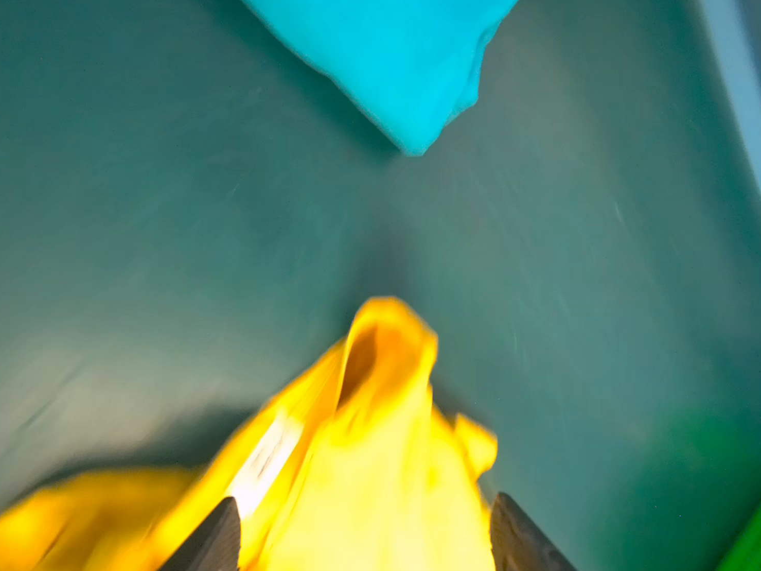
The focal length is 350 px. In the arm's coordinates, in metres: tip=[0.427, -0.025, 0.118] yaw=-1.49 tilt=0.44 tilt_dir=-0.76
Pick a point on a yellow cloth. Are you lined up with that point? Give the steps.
Yellow cloth: at (349, 471)
Spot straight below the gripper: (300, 360)
Error right in the picture ≈ 0.018 m
Error up in the picture ≈ -0.044 m
Picture right, in the arm's axes = (cos(yaw), sin(yaw)) = (cos(-1.49), sin(-1.49)) = (0.081, -0.997)
Picture up, in the arm's axes = (-sin(yaw), cos(yaw)) = (0.997, 0.081)
Move = error right · picture right + error up · picture up = 0.018 · (0.081, -0.997) + (-0.044) · (0.997, 0.081) = (-0.042, -0.022) m
New position = tip + move = (0.427, -0.025) + (-0.042, -0.022) = (0.385, -0.047) m
Length of the move = √((-0.042)² + (-0.022)²) = 0.047 m
Lined up (within 0.02 m)? 0.047 ≥ 0.02, so no
